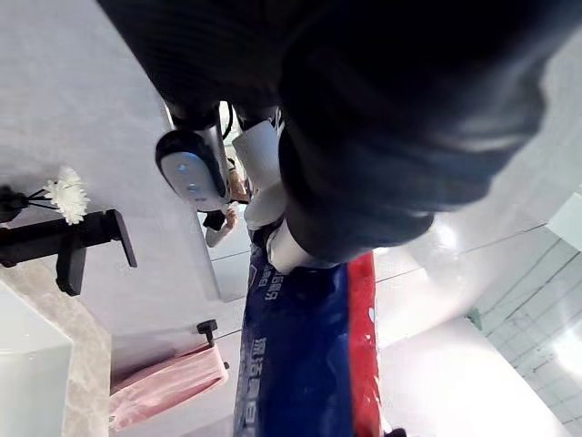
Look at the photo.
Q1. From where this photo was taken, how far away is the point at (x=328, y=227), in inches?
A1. 3.0 inches

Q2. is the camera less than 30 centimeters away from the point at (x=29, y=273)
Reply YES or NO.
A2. NO

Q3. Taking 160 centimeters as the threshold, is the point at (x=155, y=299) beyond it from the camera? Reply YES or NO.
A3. NO

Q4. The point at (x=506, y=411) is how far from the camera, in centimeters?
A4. 135.2 centimeters

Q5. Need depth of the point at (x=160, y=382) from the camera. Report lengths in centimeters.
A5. 87.8 centimeters

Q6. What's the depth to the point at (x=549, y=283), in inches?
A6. 52.8 inches

